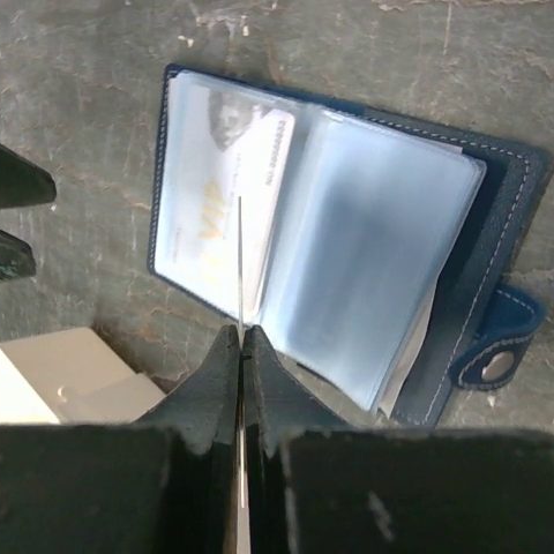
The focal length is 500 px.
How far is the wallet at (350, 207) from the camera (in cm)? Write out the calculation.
Physical span ~ 10.0 cm
Endpoints: (311, 371), (375, 109)
Apparent span = sqrt((375 - 311)**2 + (371 - 109)**2) = 270 px
Depth = focal length * physical span / apparent span = 500 * 10.0 / 270 = 18.5 cm
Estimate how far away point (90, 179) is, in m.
0.285
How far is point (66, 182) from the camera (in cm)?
30.2
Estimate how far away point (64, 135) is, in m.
0.293
